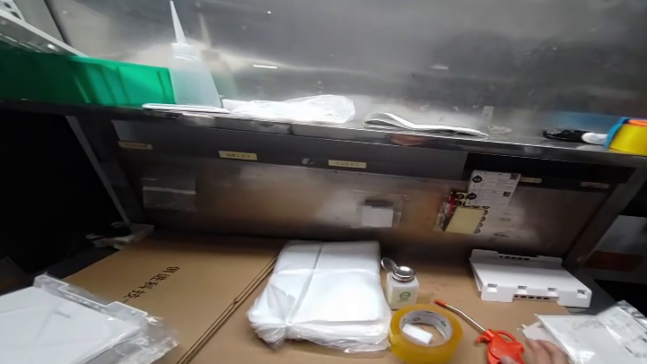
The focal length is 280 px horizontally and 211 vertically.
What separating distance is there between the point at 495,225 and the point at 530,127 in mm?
285

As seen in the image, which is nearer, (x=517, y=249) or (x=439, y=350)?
(x=439, y=350)

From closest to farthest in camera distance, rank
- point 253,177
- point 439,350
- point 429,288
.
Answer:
point 439,350, point 429,288, point 253,177

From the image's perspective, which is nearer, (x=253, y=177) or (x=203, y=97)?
(x=203, y=97)

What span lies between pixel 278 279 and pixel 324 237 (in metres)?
0.235

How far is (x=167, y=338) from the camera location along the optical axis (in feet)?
1.329

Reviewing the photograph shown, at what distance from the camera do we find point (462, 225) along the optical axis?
58.9 cm

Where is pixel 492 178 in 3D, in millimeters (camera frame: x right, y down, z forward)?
(341, -17, 527)

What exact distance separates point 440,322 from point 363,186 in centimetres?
62.7

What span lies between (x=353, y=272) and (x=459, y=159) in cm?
41.7

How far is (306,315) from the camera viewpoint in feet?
1.399

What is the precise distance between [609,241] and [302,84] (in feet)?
3.029

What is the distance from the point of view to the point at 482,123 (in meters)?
0.511

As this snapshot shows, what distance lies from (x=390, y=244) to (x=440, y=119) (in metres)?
0.394

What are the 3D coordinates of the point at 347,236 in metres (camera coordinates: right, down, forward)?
(0.060, 0.185, 0.722)

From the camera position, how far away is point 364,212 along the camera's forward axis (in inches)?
24.35

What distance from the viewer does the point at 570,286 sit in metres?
0.446

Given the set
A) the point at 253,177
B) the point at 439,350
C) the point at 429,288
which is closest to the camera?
the point at 439,350

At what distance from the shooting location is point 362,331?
39.5 cm

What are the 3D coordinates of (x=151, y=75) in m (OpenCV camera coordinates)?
(-0.254, -0.210, 0.567)

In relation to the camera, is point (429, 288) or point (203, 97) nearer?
point (429, 288)

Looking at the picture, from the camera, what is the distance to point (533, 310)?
0.427m

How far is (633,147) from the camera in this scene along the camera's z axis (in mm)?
346
